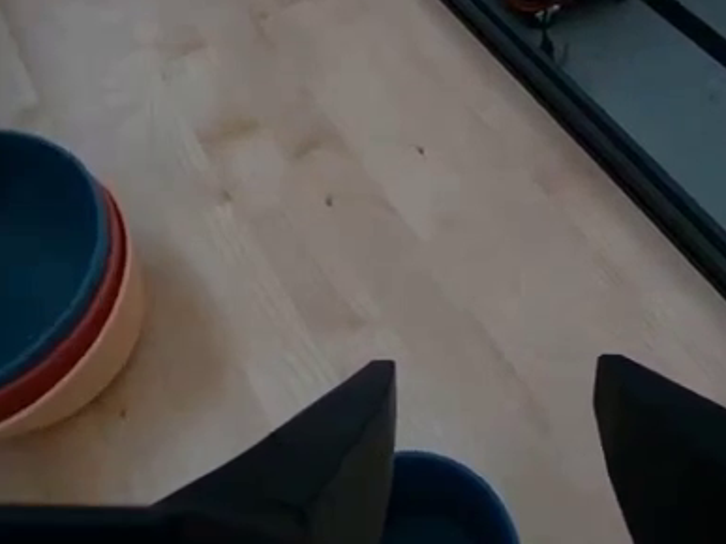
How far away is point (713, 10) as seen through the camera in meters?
1.548

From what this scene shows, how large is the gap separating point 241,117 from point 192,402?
0.670 feet

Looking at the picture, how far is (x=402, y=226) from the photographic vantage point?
0.384 m

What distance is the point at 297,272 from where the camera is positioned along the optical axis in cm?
38.1

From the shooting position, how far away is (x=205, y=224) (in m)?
0.407

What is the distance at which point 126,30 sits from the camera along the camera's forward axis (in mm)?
502

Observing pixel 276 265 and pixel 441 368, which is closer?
pixel 441 368

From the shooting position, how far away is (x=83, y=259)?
1.156 feet

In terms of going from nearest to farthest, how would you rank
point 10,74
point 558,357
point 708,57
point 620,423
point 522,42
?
point 620,423 → point 558,357 → point 522,42 → point 10,74 → point 708,57

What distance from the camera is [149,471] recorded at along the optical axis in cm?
33.9

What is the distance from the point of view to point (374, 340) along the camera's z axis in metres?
0.353

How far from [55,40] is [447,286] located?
376 mm

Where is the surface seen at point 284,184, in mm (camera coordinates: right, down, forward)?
(-50, -57, 412)

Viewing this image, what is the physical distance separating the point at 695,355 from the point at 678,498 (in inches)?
11.32

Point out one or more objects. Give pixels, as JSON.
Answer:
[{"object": "small dark blue cup-like bowl", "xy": [443, 535]}]

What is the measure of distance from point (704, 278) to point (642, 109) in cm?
126.6

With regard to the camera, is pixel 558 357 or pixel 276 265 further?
pixel 276 265

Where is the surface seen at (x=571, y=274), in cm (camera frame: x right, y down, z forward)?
(12.4, 0.2, 35.2)
